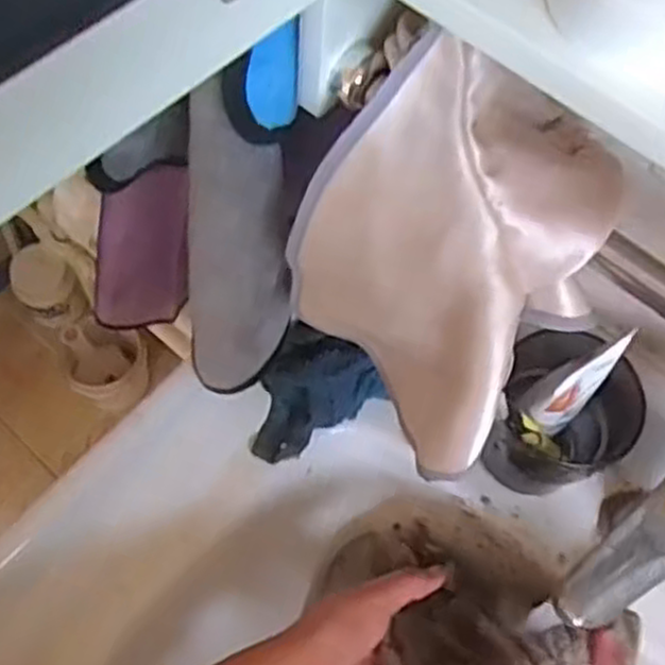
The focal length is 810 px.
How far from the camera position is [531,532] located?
1.822 ft

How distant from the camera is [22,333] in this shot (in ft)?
4.716

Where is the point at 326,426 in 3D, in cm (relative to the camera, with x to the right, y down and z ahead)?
(-0.4, 6.5, 56.1)

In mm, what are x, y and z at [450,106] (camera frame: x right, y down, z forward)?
(48, -91, 326)

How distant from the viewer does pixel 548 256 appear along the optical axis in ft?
1.096

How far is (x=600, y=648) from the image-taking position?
0.467 metres

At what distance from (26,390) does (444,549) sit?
40.29 inches

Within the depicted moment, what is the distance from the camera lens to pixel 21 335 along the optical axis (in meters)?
1.437

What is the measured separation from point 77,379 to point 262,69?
1.141 metres

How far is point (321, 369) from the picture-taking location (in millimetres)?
553

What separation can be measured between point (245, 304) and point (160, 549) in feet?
0.621

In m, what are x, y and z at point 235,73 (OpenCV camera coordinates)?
(-0.041, -0.108, 0.332)

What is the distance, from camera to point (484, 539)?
0.585 metres

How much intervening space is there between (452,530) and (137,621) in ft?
0.752

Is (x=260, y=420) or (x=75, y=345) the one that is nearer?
(x=260, y=420)

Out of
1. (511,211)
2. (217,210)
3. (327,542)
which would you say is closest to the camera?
(511,211)

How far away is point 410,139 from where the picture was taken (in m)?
0.335

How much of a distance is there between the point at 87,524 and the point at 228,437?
10.8 centimetres

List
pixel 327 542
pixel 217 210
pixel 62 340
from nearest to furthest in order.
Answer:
pixel 217 210 → pixel 327 542 → pixel 62 340

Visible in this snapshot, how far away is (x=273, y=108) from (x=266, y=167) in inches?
1.91

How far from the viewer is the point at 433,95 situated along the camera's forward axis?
0.327 meters

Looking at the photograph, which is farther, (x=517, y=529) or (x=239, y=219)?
(x=517, y=529)

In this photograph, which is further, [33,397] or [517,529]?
[33,397]
